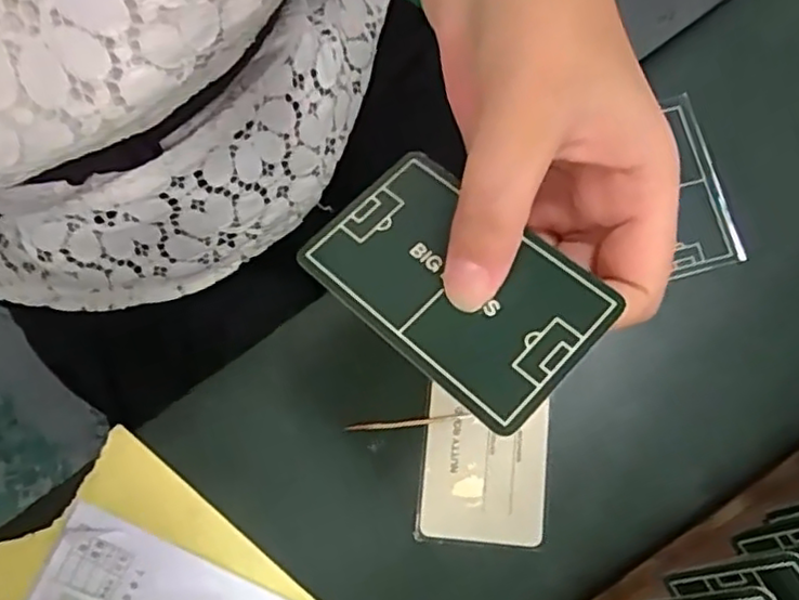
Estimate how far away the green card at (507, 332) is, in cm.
19.9
